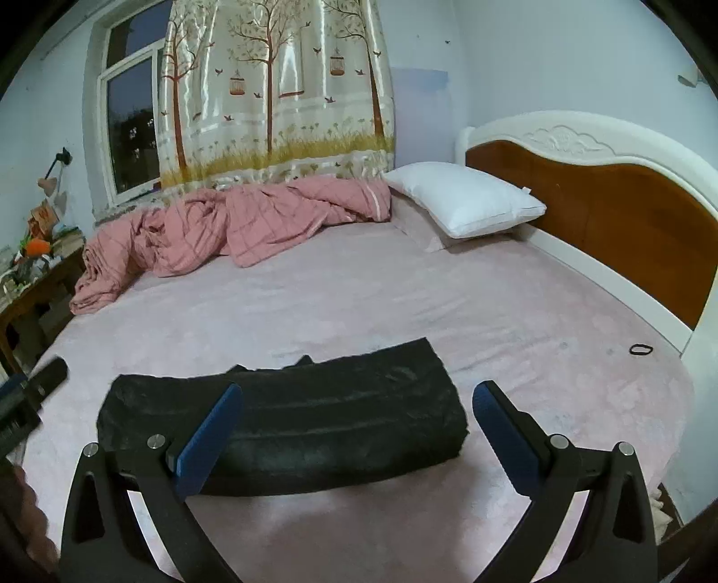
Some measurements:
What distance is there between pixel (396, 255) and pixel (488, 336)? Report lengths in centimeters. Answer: 45.1cm
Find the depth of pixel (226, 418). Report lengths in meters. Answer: 0.088m
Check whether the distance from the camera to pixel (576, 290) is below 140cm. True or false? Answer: true
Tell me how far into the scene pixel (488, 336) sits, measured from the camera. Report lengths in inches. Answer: 20.0in
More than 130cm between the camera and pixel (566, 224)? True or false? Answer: false
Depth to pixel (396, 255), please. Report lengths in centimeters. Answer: 87.9cm
